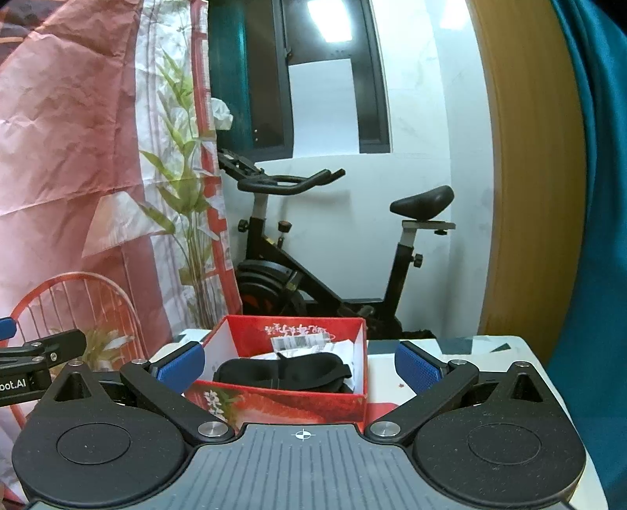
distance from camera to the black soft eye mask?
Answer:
Approx. 46.4 cm.
